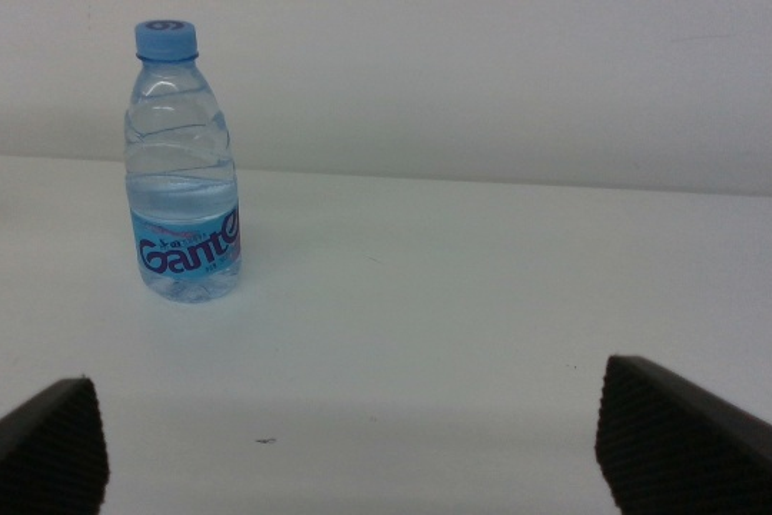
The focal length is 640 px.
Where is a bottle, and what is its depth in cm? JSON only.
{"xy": [180, 173], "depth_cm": 36.6}
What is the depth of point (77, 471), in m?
0.111
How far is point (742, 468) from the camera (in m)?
0.084
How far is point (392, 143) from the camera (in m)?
0.635
